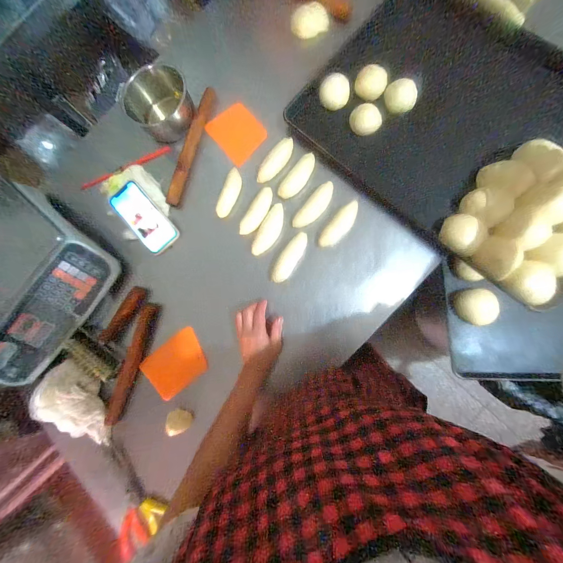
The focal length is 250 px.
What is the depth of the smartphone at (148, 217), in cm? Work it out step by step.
Edge pixels: (118, 189), (169, 247)
True size across the line of sight ≈ 16.0 cm
Size in pixels = √((169 − 118)² + (247 − 189)²) = 77 px
Distance = focal length × true size / size in pixels = 250 × 16.0 / 77 = 51.9 cm
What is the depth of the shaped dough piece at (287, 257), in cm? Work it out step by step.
Edge pixels: (305, 232), (274, 282)
True size across the line of sight ≈ 11.5 cm
Size in pixels = √((305 − 274)² + (282 − 232)²) = 59 px
Distance = focal length × true size / size in pixels = 250 × 11.5 / 59 = 48.7 cm
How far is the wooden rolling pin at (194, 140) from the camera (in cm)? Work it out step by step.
Edge pixels: (212, 88), (170, 206)
True size across the line of sight ≈ 27.6 cm
Size in pixels = √((212 − 170)² + (206 − 88)²) = 125 px
Distance = focal length × true size / size in pixels = 250 × 27.6 / 125 = 55.2 cm
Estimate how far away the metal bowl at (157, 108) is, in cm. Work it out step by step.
Edge pixels: (127, 80), (186, 134)
True size across the line of sight ≈ 17.5 cm
Size in pixels = √((186 − 127)² + (134 − 80)²) = 80 px
Distance = focal length × true size / size in pixels = 250 × 17.5 / 80 = 54.7 cm
